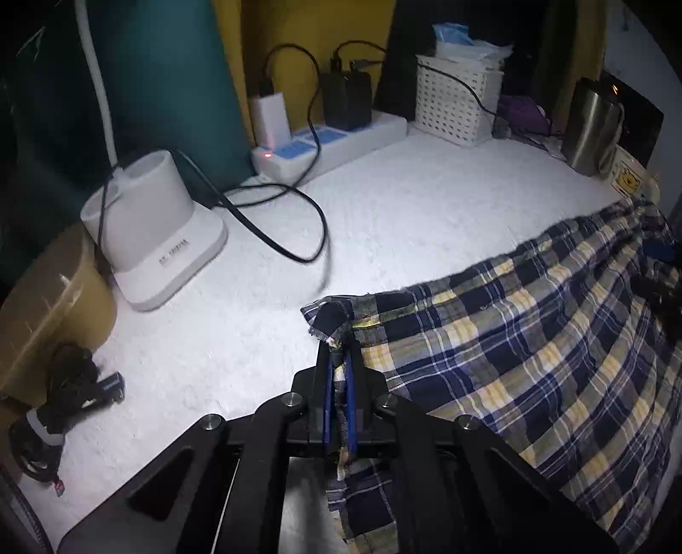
How far is point (378, 374) from where the picture was taken, in millimetres? Number only. 99
I need to know if point (269, 145) is closer than 400 millimetres to the camera. Yes or no? yes
i need the depth for point (456, 201)
(Unit: millimetres) Number only. 218
From the viewpoint of this shot, is point (373, 289) under 70 millimetres away? Yes or no? no
Depth to point (343, 194), please. (Unit: millimetres) Number only. 225
